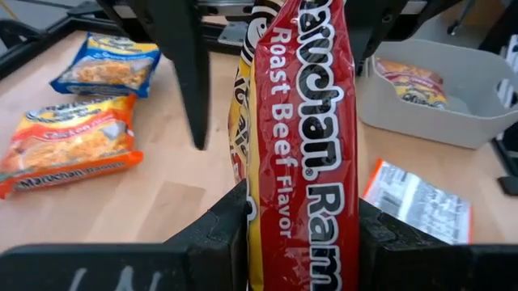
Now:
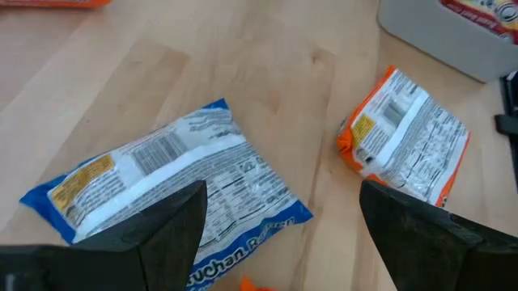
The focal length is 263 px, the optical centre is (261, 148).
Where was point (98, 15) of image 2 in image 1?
[132, 172]
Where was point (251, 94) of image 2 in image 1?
hidden
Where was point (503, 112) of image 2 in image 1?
[504, 173]
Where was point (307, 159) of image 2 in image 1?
hidden
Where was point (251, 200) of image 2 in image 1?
out of view
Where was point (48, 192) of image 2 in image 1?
out of view
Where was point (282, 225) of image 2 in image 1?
out of view
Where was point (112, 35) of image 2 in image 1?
[144, 186]
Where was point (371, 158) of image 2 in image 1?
hidden
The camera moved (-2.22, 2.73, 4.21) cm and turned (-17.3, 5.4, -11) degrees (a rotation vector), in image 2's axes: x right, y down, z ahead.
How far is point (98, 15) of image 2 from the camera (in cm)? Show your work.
In image 1: (132, 172)
Lens distortion: small
Corrected for the turn = (132, 172) rotated by (17.3, -5.4, 11) degrees = (100, 61)
Disparity in y = 61 − 15 = 46 px
Pixels from centre = 61 − 148 = -87 px
Depth = (focal length × move down − pixels from centre × move ahead) / disparity = (263 × 2.73 − (-87) × 4.21) / 46 = (717.99 − (-366.27)) / 46 = 1084.26 / 46 = 23.6 cm
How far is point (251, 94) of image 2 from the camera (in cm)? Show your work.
In image 1: hidden, so can't triangulate
Depth ≈ 24.0 cm
